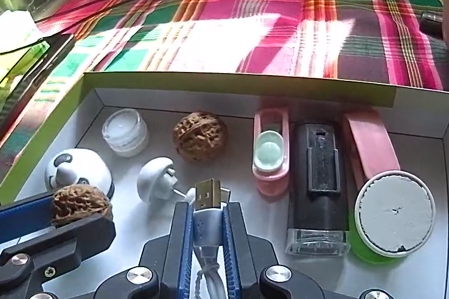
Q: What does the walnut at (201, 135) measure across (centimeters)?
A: 2.9 cm
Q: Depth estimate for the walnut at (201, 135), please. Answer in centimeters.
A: 16.8 cm
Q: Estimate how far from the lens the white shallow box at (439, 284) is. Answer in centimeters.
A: 10.1 cm
